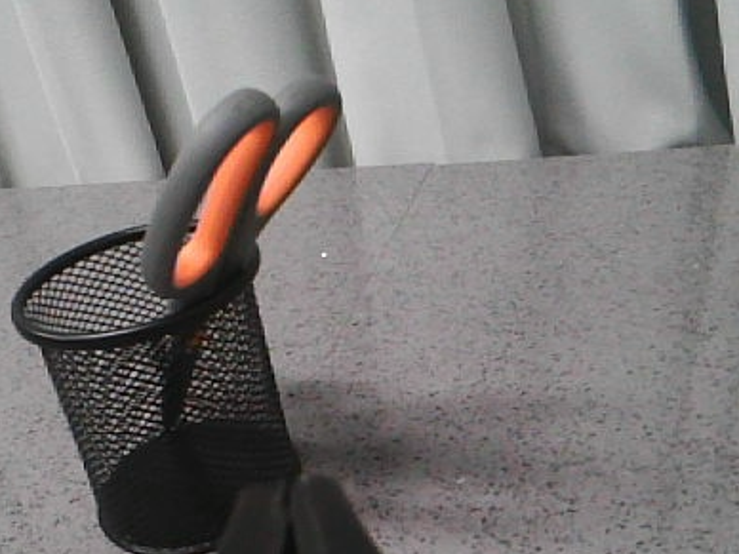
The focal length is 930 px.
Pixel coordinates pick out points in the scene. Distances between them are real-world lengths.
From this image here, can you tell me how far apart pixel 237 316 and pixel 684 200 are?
31.1 centimetres

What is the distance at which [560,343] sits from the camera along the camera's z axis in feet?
1.380

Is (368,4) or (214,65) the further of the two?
(214,65)

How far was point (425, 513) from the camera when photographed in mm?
334

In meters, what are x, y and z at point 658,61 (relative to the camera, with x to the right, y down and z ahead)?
(0.184, -0.138, 0.625)

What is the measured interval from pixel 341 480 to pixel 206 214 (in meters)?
0.135

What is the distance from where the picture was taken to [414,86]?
0.639 m

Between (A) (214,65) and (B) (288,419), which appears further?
(A) (214,65)

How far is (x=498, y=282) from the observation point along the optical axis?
0.479 metres

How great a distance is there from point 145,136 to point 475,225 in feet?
1.016

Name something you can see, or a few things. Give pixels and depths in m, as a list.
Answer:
- scissors (231, 197): 0.264 m

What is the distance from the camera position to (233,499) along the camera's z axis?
32.6cm

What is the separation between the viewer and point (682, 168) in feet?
1.847

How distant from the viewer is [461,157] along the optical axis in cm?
65.2

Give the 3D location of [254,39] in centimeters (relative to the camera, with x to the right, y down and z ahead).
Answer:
(-8.2, -16.9, 66.2)

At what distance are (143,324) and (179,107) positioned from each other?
1.534 feet

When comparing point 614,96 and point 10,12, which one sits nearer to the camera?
point 614,96

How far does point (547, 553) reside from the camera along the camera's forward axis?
1.014 ft
